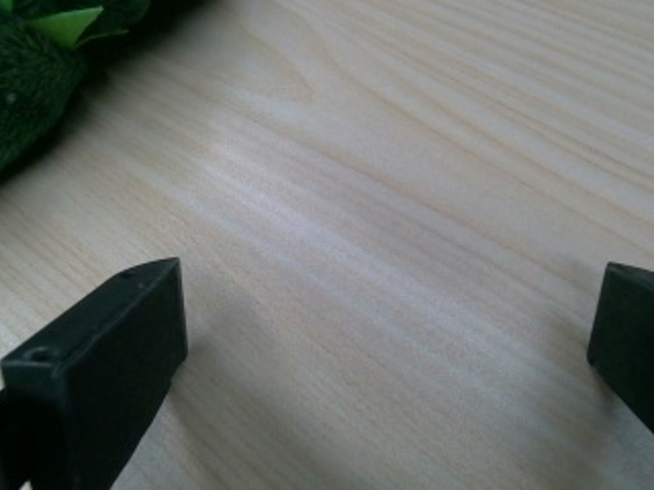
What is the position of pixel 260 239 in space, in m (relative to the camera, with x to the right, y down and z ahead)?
(-0.017, -0.001, 0.114)

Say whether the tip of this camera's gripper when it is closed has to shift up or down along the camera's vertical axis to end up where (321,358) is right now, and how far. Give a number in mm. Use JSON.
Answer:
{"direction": "down", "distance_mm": 19}

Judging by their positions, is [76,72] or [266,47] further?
[266,47]

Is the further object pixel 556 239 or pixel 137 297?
pixel 556 239

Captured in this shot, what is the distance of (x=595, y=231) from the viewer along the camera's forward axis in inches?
4.37

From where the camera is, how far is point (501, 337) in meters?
0.100

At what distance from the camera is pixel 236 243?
113 millimetres

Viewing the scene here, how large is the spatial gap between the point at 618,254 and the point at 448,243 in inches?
1.66

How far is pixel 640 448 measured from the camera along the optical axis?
0.088m

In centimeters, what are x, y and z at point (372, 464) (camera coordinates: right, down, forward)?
(0.9, 4.4, 8.9)

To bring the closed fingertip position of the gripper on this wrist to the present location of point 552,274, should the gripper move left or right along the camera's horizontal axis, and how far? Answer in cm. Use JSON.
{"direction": "right", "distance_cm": 4.2}

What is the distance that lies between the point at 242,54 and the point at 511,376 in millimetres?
124

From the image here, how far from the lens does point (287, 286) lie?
0.353 ft

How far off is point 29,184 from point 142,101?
1.55 inches

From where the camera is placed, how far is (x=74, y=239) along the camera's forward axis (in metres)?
0.116

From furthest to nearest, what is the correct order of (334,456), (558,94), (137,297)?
(558,94) → (334,456) → (137,297)

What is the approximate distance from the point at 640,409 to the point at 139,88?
0.493ft

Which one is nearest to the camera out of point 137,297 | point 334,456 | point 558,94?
point 137,297

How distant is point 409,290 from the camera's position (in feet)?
0.347

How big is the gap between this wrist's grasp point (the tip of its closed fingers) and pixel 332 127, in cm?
4.6

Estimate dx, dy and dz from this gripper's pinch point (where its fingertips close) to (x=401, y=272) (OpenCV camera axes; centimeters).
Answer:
(0.5, 0.0, -0.4)

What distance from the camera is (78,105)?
0.451 ft

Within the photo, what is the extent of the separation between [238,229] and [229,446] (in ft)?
0.168

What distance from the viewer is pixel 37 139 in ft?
0.433

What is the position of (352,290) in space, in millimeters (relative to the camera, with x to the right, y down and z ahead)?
(6, 11, 106)

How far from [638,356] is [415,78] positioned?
0.328 feet
